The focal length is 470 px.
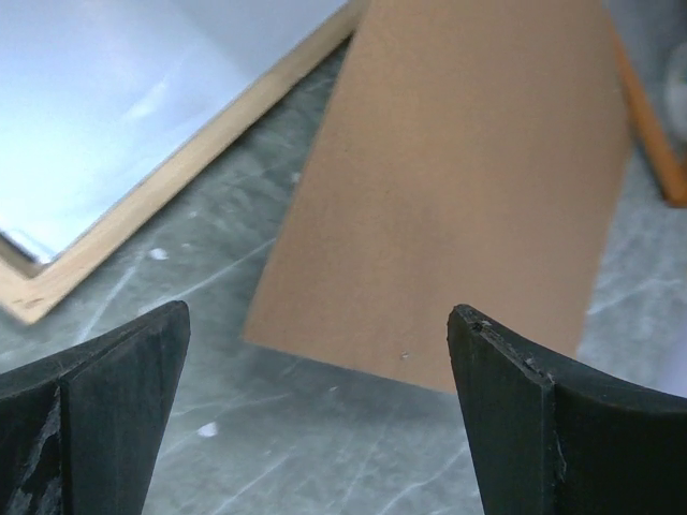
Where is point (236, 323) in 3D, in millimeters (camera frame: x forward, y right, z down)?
(277, -64, 39)

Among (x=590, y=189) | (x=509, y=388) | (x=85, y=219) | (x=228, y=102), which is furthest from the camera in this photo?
(x=590, y=189)

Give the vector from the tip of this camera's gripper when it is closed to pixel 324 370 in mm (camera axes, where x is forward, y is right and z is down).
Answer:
(161, -4, 57)

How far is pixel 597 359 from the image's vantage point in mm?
477

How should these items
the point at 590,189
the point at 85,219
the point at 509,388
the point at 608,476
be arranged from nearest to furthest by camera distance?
the point at 608,476
the point at 509,388
the point at 85,219
the point at 590,189

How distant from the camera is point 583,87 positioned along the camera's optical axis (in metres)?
0.379

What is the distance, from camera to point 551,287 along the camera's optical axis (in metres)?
0.379

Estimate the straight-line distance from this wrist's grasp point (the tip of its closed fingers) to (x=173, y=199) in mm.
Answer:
145

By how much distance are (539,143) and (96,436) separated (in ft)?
1.052

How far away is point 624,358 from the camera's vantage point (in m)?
0.505

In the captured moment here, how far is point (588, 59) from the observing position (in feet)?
1.252

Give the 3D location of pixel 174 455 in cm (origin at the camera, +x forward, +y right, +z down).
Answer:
(26.2, -9.6, 11.2)

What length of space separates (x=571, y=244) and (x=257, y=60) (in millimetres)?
297

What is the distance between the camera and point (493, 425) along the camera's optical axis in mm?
107

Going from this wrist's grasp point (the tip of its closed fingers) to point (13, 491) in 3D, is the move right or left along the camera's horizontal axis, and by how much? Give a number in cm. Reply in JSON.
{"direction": "left", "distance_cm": 4.1}

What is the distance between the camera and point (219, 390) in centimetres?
27.4

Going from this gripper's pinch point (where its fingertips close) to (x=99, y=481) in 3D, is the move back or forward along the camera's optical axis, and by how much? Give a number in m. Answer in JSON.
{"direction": "back", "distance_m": 0.057}

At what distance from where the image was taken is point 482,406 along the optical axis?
0.373 ft

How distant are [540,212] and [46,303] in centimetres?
31.3

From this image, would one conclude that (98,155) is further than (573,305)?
No

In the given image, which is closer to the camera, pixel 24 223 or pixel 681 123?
pixel 24 223

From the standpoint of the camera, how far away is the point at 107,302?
24.0cm

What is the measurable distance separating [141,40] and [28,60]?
5.4cm

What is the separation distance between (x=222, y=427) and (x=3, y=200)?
167 mm

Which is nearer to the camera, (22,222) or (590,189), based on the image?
(22,222)

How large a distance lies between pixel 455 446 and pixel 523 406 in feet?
1.047

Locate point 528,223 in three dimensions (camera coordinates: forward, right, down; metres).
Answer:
(0.328, 0.130, -0.024)
